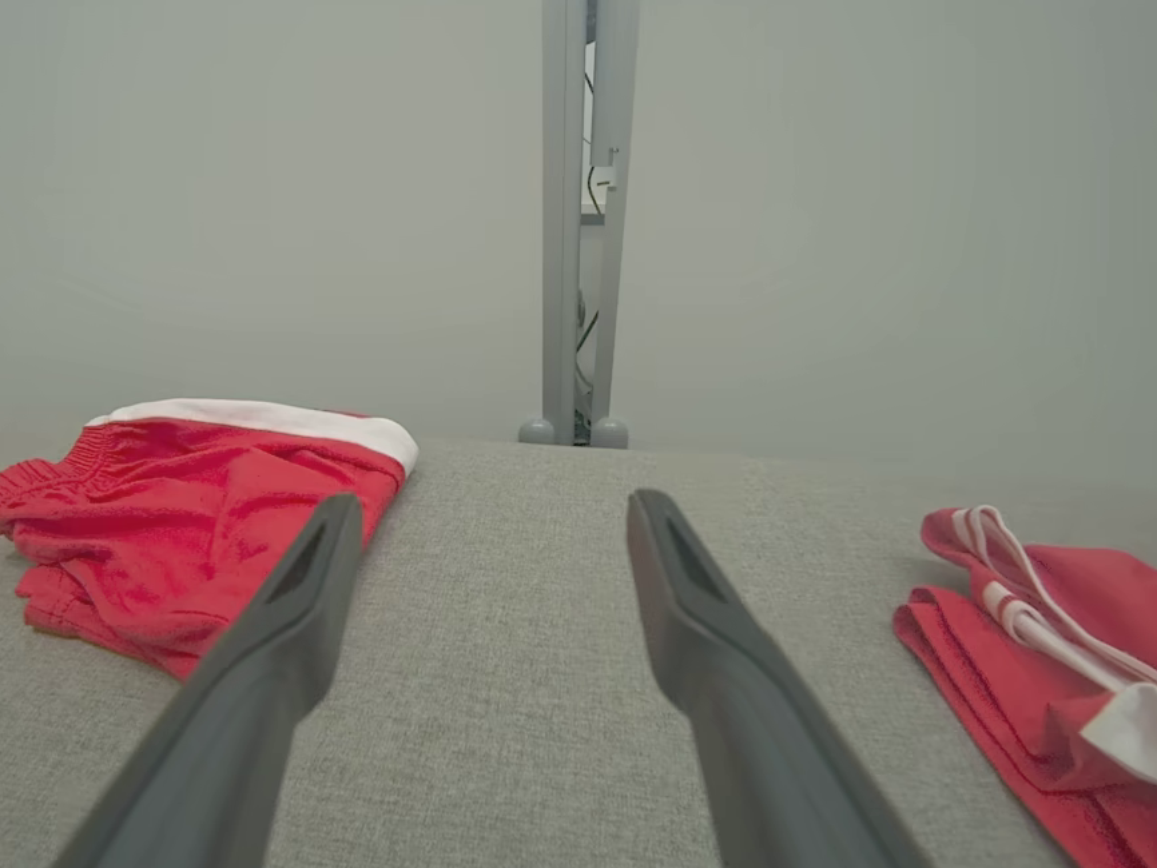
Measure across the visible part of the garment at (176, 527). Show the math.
Real size ~ 17.3 cm
Edges: (25, 612), (372, 418)
Apparent size = sqrt((372 - 25)**2 + (612 - 418)**2) = 398 px
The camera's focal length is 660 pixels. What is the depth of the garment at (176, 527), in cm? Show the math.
Depth = focal length * real size / apparent size = 660 * 17.3 / 398 = 28.7 cm
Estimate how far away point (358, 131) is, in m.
0.59
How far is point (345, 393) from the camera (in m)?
0.71
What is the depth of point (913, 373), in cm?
60.6
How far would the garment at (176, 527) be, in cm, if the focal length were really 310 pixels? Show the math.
Depth = focal length * real size / apparent size = 310 * 17.3 / 398 = 13.5 cm
